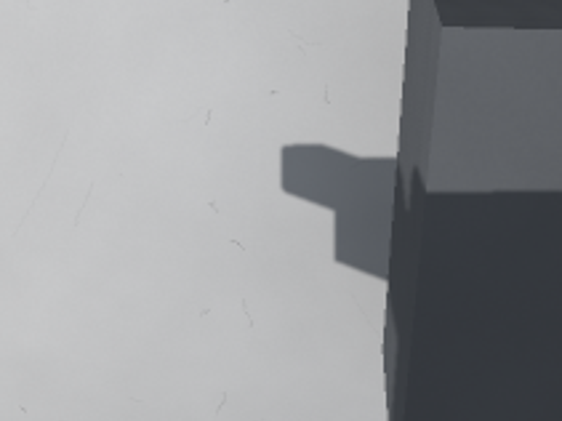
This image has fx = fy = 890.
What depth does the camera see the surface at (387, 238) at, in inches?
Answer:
approx. 8.4 inches
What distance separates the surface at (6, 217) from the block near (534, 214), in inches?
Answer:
approx. 5.0 inches
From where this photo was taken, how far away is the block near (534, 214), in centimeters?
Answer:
approx. 14.6 centimeters
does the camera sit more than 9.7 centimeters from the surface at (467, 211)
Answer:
yep
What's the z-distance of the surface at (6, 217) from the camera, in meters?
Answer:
approx. 0.214 meters
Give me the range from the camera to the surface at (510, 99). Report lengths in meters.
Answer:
approx. 0.135 meters
